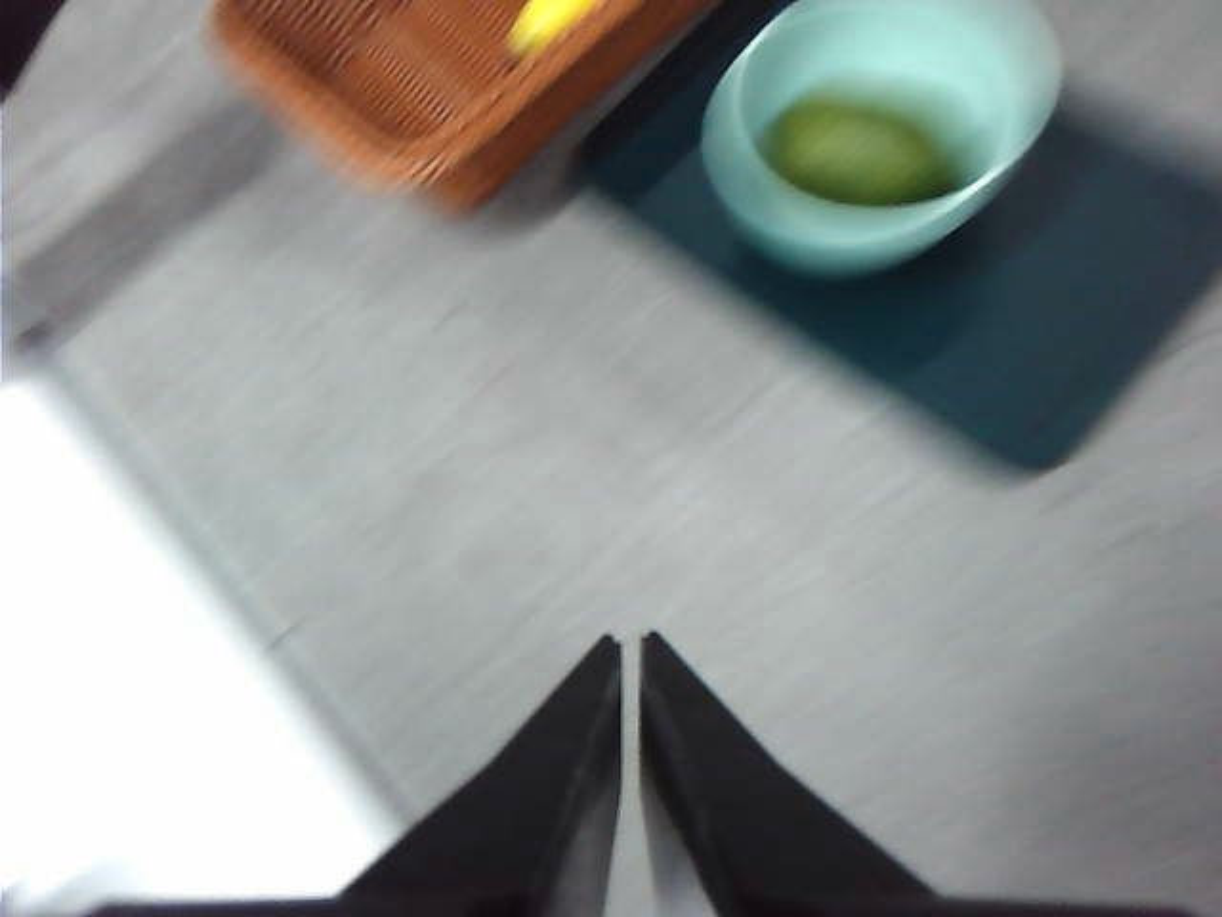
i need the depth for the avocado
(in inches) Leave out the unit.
13.3
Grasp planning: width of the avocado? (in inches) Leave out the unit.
1.6
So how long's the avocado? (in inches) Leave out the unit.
3.2
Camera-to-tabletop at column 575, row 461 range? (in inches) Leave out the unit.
14.5
